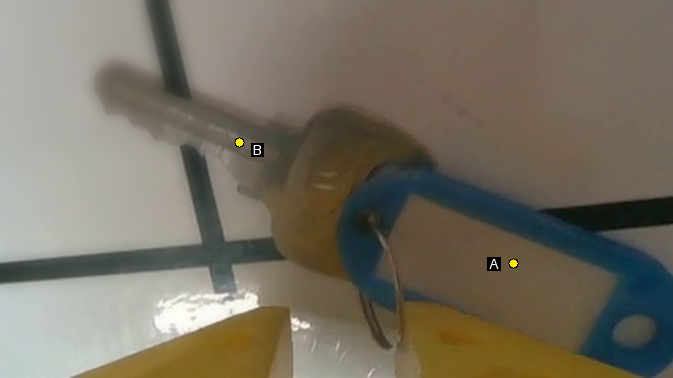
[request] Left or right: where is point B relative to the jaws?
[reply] It's left for point B.
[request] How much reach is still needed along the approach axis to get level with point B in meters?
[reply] Close to 0.017 m.
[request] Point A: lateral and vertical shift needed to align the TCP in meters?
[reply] Go 0.024 m to the right and 0.010 m up.
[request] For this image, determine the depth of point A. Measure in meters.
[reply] Point A sits about 0.092 m away.
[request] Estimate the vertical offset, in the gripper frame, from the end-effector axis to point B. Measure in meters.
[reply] Should be 0.022 m up.
